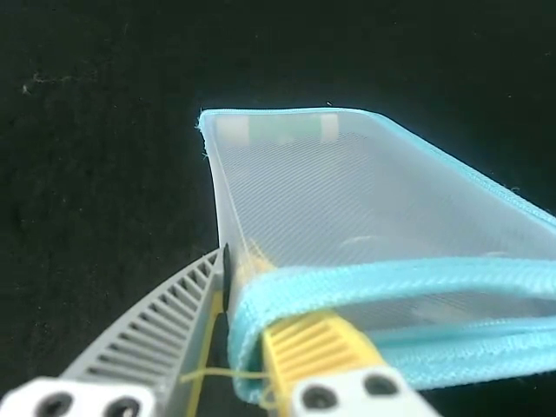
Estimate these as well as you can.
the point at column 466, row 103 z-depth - 31.5 cm
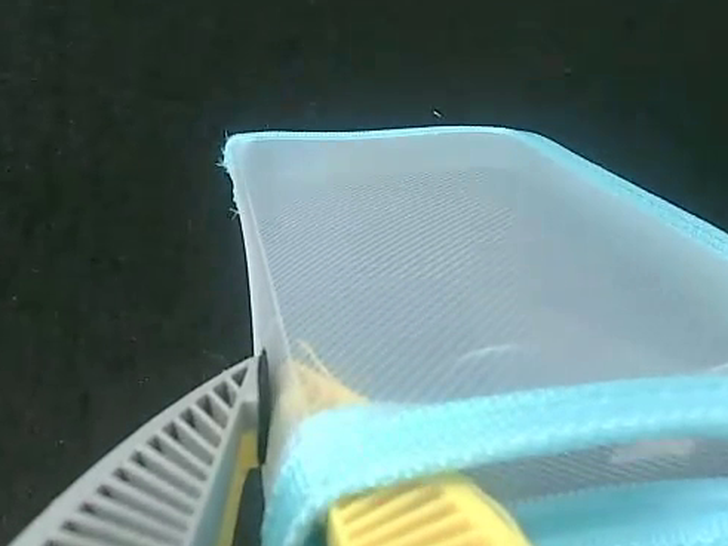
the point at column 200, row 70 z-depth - 31.4 cm
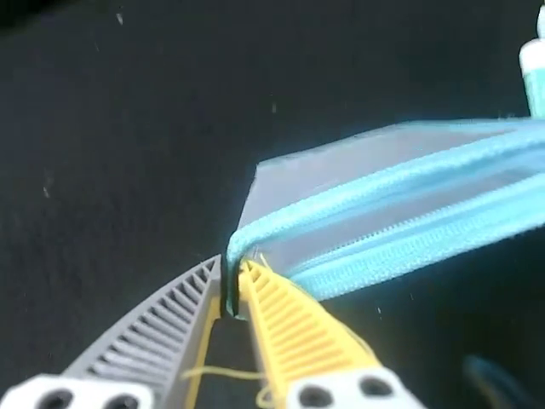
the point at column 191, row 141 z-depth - 34.5 cm
